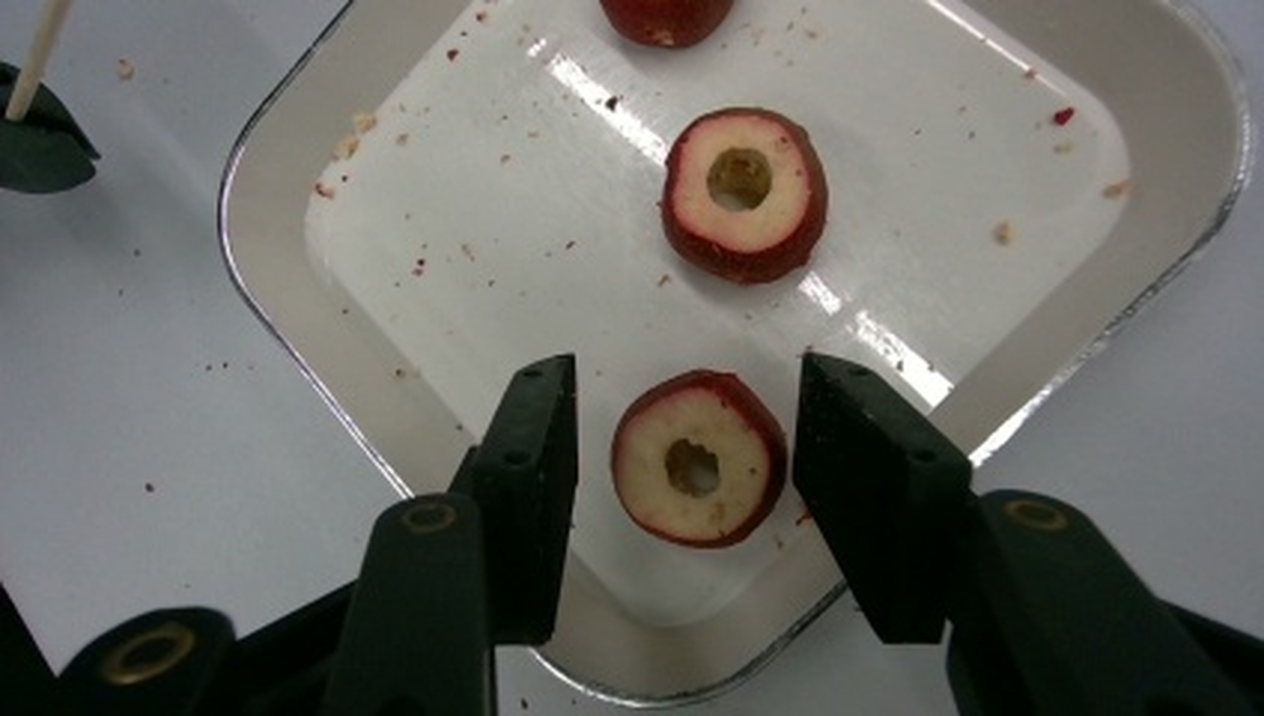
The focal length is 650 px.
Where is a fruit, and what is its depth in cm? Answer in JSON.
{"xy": [696, 457], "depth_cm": 11.1}
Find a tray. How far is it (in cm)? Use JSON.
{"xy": [1179, 225], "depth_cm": 10.1}
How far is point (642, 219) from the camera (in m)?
0.134
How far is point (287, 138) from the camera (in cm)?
14.4
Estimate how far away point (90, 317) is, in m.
0.170
